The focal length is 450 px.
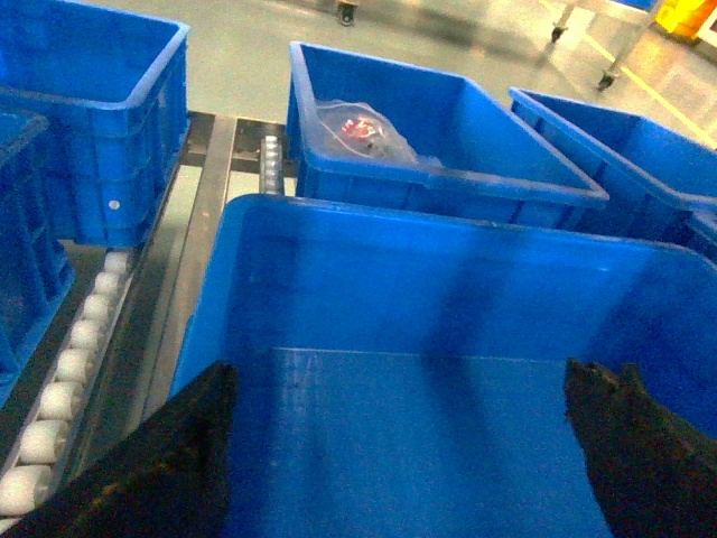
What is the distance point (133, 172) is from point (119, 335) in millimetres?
168

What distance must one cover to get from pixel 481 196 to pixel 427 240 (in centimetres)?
16.4

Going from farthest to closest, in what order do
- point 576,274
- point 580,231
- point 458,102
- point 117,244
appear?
point 458,102 → point 580,231 → point 117,244 → point 576,274

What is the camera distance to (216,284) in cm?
26.4

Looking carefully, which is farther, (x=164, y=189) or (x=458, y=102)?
(x=458, y=102)

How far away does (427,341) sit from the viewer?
1.469ft

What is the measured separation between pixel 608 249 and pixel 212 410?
1.343 feet

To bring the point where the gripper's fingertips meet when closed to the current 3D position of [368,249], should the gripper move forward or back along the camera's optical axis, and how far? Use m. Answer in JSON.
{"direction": "forward", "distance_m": 0.268}

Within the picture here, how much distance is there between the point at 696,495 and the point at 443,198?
1.460 feet

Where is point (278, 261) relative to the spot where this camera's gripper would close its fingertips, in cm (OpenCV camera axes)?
(-8.1, -3.7, 26.4)

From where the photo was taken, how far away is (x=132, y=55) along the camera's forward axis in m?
0.708

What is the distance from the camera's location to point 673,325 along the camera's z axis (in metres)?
0.448

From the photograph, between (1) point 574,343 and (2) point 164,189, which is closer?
(1) point 574,343

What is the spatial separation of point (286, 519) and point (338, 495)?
0.139 ft

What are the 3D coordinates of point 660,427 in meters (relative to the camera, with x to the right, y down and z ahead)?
(0.049, 0.025, 0.076)

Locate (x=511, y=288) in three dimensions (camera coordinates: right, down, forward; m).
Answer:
(0.130, 0.008, 0.413)

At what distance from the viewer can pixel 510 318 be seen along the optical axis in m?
0.438

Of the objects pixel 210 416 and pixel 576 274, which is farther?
pixel 576 274

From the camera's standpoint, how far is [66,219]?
0.465 m

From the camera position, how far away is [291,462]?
356 mm

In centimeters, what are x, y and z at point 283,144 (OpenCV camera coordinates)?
(-15.5, -24.7, 82.6)

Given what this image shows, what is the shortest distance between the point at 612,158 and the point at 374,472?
56.2cm

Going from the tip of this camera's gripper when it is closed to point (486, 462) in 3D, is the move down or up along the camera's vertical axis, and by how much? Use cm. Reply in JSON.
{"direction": "down", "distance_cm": 14.0}

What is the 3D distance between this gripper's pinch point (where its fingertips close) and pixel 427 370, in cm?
36.3

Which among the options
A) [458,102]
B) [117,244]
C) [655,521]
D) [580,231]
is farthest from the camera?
[458,102]

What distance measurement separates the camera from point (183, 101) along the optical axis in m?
0.718

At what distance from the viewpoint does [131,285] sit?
49.2cm
